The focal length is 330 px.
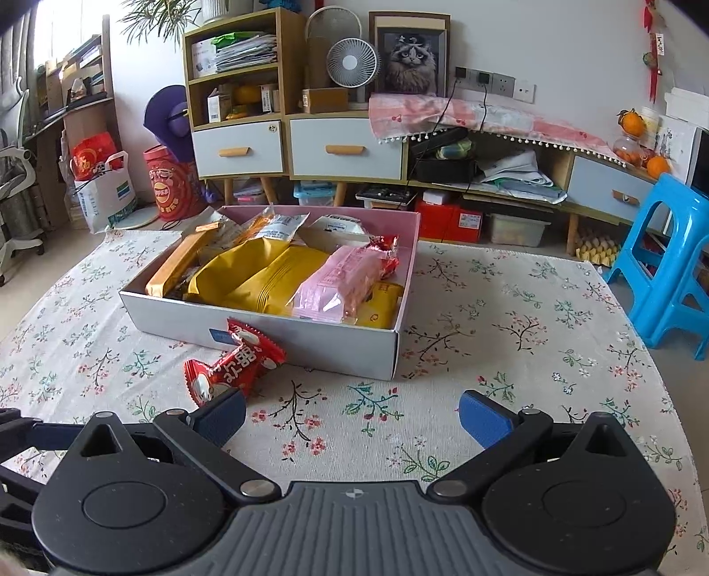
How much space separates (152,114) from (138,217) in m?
0.604

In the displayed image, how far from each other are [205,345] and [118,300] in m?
0.171

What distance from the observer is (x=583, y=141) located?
765mm

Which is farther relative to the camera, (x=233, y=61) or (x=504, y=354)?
(x=233, y=61)

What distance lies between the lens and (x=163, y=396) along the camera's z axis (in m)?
0.218

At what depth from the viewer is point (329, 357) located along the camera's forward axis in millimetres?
224

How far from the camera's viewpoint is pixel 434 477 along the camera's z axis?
17.3cm

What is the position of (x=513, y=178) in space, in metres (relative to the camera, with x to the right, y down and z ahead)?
(0.495, -0.426, 0.893)

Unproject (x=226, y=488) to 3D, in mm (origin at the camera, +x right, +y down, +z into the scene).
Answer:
(-26, 35, 55)

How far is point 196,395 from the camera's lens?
0.679ft

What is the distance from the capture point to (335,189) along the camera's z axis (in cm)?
110.4

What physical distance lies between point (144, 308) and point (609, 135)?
150.9 cm

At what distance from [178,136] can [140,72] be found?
62.3 cm

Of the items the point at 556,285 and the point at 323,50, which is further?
the point at 323,50

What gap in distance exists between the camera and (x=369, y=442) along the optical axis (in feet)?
0.633

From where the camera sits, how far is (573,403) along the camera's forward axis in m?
0.206

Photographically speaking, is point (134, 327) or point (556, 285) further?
point (556, 285)
